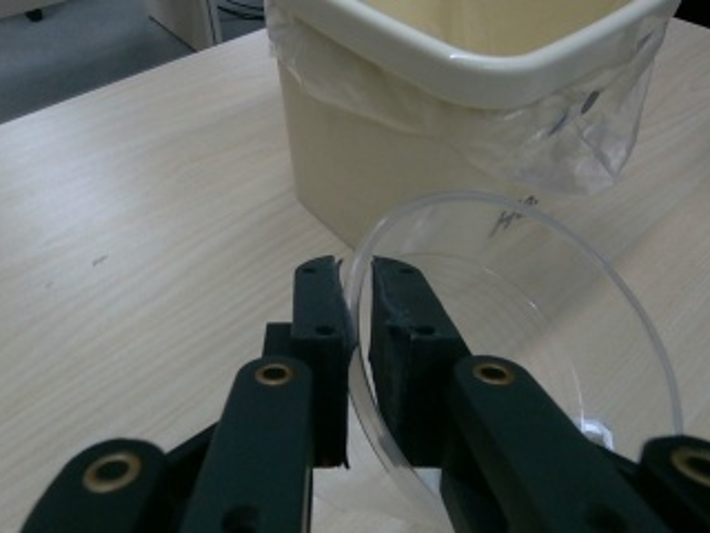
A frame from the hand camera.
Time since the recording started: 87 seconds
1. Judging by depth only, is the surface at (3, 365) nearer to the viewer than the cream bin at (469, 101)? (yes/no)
No.
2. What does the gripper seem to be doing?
holding a clear container by its rim
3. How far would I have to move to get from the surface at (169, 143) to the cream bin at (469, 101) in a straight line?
Looks like 10.9 inches.
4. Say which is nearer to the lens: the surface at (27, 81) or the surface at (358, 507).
The surface at (358, 507), I think.
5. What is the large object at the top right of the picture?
a cream bin with a clear liner
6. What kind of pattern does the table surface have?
light wood grain
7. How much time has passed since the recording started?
87 seconds
